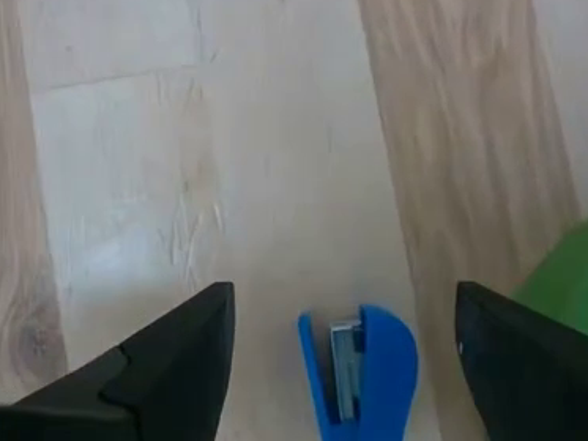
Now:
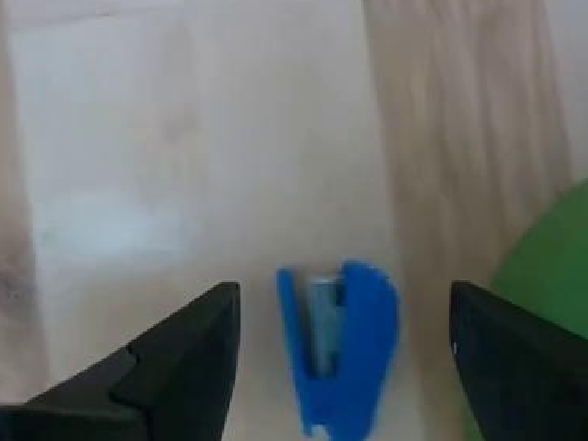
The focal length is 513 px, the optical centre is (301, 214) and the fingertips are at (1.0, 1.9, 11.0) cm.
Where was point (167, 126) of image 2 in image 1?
[187, 177]
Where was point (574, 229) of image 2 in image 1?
[583, 263]
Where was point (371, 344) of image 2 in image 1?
[393, 389]
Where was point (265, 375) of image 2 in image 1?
[291, 424]
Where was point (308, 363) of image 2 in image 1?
[331, 408]
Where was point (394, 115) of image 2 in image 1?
[403, 158]
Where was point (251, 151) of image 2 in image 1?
[268, 199]
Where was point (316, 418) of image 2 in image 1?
out of view
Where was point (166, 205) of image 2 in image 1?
[186, 253]
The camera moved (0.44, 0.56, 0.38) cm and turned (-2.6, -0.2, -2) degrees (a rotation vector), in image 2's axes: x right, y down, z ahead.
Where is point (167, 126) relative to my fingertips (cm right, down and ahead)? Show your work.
In image 1: (187, 177)
Lens distortion: small
With the camera's turn undone = (187, 177) rotated by (2.6, 0.2, 2) degrees = (190, 150)
Shift in y = 150 - 126 = 24 px
Pixels from centre = 150 - 214 = -64 px
Depth = (focal length * move down - pixels from centre * move ahead) / shift = (513 * 0.56 - (-64) * 0.38) / 24 = (287.28 - (-24.32)) / 24 = 311.6 / 24 = 13.0 cm
Right of the camera = (x - centre x) * depth / focal length = (167 - 301) * 13.0 / 513 = -3.4 cm
Down from the camera = (y - centre y) * depth / focal length = (126 - 214) * 13.0 / 513 = -2.2 cm
From the fingertips = (right, down, depth) - fingertips = (-3.4, -2.2, 13.0) - (1.0, 1.9, 11.0) = (-4.4, -4.1, 2.0) cm
Would closing now pinch that exact spot? no
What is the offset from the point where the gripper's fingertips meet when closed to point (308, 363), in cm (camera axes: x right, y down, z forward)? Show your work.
In image 1: (331, 408)
Lens distortion: small
With the camera's turn undone = (331, 408) rotated by (2.6, 0.2, 2) degrees = (326, 383)
Shift in y = 383 - 363 = 20 px
Pixels from centre = 383 - 214 = 169 px
Depth = (focal length * move down - pixels from centre * move ahead) / shift = (513 * 0.56 - 169 * 0.38) / 20 = (287.28 - 64.22) / 20 = 223.06 / 20 = 11.2 cm
Right of the camera = (x - centre x) * depth / focal length = (308 - 301) * 11.2 / 513 = 0.2 cm
Down from the camera = (y - centre y) * depth / focal length = (363 - 214) * 11.2 / 513 = 3.3 cm
From the fingertips = (right, down, depth) - fingertips = (0.2, 3.3, 11.2) - (1.0, 1.9, 11.0) = (-0.8, 1.4, 0.2) cm
Would closing now pinch that exact spot? maybe
